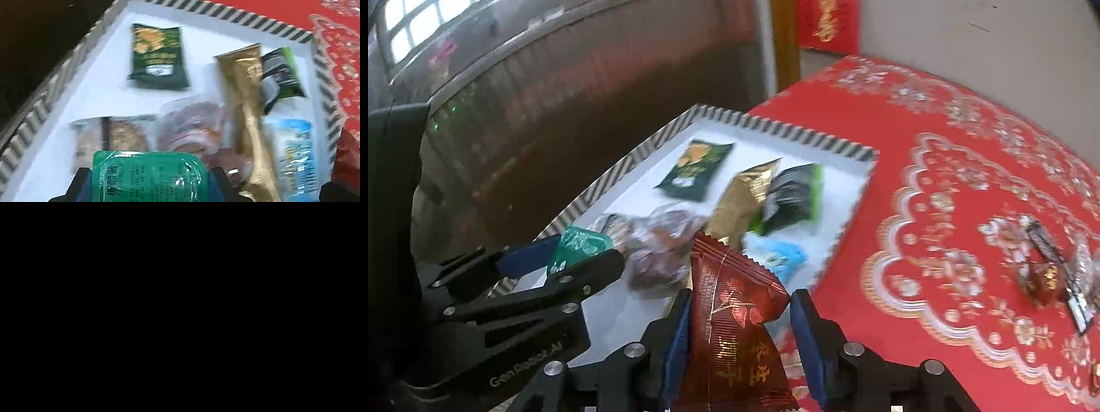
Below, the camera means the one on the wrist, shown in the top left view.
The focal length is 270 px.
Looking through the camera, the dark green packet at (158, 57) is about 24.2 centimeters away.
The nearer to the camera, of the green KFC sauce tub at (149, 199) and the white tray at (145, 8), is the green KFC sauce tub.
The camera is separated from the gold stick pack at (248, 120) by 17.5 centimeters.
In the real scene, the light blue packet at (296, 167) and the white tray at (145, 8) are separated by 23.0 centimeters, point to point.
